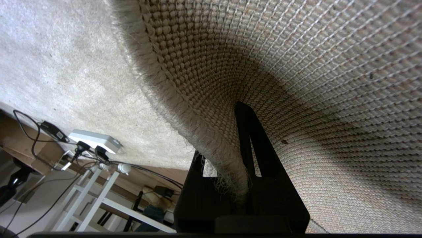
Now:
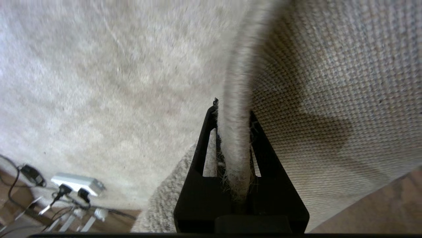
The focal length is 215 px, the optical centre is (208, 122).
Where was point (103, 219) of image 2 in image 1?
[126, 173]
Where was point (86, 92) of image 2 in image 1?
[67, 27]
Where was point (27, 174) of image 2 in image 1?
[47, 130]
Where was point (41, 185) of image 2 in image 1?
[64, 140]
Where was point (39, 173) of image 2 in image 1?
[59, 129]
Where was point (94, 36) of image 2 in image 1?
out of view
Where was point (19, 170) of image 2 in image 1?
[39, 126]
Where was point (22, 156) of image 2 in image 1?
[38, 113]
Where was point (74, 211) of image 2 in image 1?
[100, 165]
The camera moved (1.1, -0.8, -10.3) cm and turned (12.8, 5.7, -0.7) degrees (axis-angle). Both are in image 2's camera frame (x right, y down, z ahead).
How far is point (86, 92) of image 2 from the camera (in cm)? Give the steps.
In image 1: (67, 27)
Lens distortion: small
Corrected for the turn = (67, 27) rotated by (-12.8, -5.7, 0.7) degrees = (47, 74)
Shift in x = 47 − 86 = -39 px
Pixels from centre = 47 − 208 = -161 px
Depth = (focal length × move right − pixels from centre × move ahead) / shift = (215 × 1.1 − (-161) × (-10.3)) / (-39) = (236.5 − 1658.3) / (-39) = -1421.8 / (-39) = 36.5 cm
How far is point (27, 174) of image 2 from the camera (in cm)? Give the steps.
In image 1: (47, 130)
Lens distortion: small
Corrected for the turn = (47, 130) rotated by (-12.8, -5.7, 0.7) degrees = (4, 180)
Shift in x = 4 − 27 = -23 px
Pixels from centre = 4 − 208 = -204 px
Depth = (focal length × move right − pixels from centre × move ahead) / shift = (215 × 1.1 − (-204) × (-10.3)) / (-23) = (236.5 − 2101.2) / (-23) = -1864.7 / (-23) = 81.1 cm
